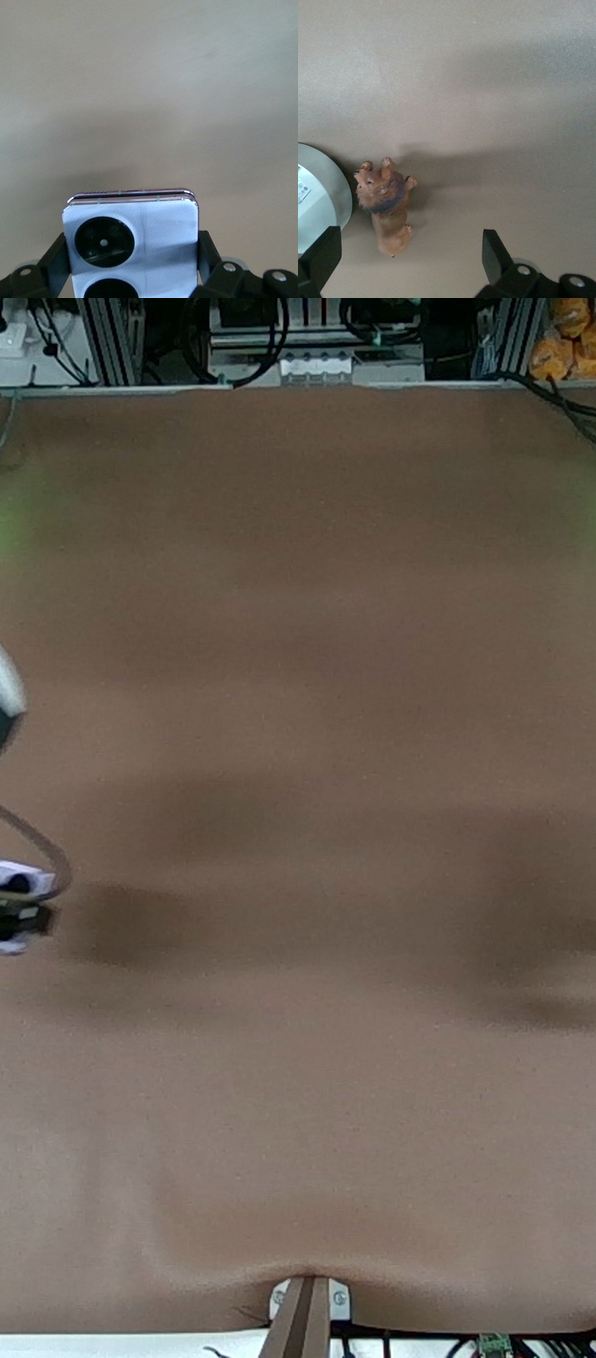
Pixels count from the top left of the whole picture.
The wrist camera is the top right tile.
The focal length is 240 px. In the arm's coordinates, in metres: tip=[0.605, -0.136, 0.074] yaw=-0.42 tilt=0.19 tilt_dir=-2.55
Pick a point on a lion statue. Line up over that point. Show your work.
Lion statue: at (385, 205)
Spot straight below the gripper: (424, 194)
Offset right in the image ~ -0.019 m
Offset up in the image ~ 0.025 m, after correcting for the viewing angle (in raw pixels, the point is below the landing spot)
Image right, in the arm's axes = (cos(yaw), sin(yaw)) = (cos(-0.42), sin(-0.42)) = (0.913, -0.408)
Image up, in the arm's axes = (-sin(yaw), cos(yaw)) = (0.408, 0.913)
Move = offset right * image right + offset up * image up = -0.019 * (0.913, -0.408) + 0.025 * (0.408, 0.913) = (-0.007, 0.031) m
Target = tip + move = (0.605, -0.136) + (-0.007, 0.031) = (0.598, -0.105) m
Length of the move = sqrt((-0.007)**2 + 0.031**2) = 0.032 m
Lined up already (within 0.02 m)? 0.032 >= 0.02, so no
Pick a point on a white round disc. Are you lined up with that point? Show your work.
White round disc: at (320, 180)
Spot straight below the gripper: (424, 194)
Offset right in the image ~ -0.088 m
Offset up in the image ~ 0.026 m
Image right, in the arm's axes = (cos(yaw), sin(yaw)) = (cos(-0.42), sin(-0.42)) = (0.913, -0.408)
Image up, in the arm's axes = (-sin(yaw), cos(yaw)) = (0.408, 0.913)
Move = offset right * image right + offset up * image up = -0.088 * (0.913, -0.408) + 0.026 * (0.408, 0.913) = (-0.070, 0.060) m
Target = tip + move = (0.605, -0.136) + (-0.070, 0.060) = (0.535, -0.076) m
Length of the move = sqrt((-0.070)**2 + 0.060**2) = 0.092 m
Lined up (within 0.02 m)? 0.092 >= 0.02, so no
